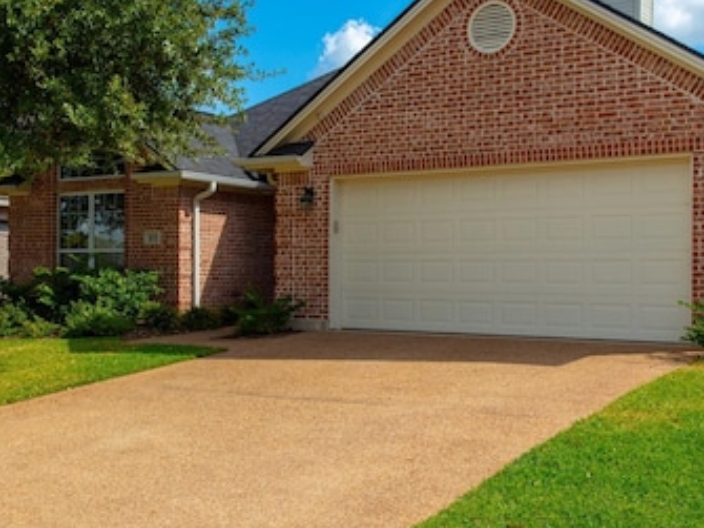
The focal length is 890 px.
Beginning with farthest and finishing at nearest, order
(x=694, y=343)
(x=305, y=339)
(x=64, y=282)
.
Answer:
(x=64, y=282) → (x=305, y=339) → (x=694, y=343)

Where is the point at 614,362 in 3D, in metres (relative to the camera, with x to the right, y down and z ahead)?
(2.72, 1.02, 9.20)

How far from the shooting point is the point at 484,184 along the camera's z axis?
11953mm

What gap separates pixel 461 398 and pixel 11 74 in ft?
16.7

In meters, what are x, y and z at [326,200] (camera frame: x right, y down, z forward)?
(-0.37, -0.94, 13.16)

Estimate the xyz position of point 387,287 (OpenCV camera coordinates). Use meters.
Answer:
(0.52, 0.32, 12.80)

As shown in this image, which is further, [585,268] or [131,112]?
[585,268]

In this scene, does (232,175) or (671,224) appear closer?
(671,224)

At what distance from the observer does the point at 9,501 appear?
5722mm

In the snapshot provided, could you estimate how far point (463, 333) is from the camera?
1215 centimetres

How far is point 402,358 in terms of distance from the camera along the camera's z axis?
10115 mm

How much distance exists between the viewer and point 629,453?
19.3 feet

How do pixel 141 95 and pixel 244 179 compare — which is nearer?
pixel 141 95

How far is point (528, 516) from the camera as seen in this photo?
4.86 m

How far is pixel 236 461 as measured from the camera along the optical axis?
6.33 meters

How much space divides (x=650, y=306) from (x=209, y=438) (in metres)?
5.99

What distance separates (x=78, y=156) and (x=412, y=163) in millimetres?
5003

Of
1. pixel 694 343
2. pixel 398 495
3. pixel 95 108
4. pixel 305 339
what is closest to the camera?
pixel 398 495

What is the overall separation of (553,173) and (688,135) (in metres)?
1.82

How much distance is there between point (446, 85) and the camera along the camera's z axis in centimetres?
1207

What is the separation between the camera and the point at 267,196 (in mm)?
16894

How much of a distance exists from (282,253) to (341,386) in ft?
17.2

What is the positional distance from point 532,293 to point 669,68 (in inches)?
129
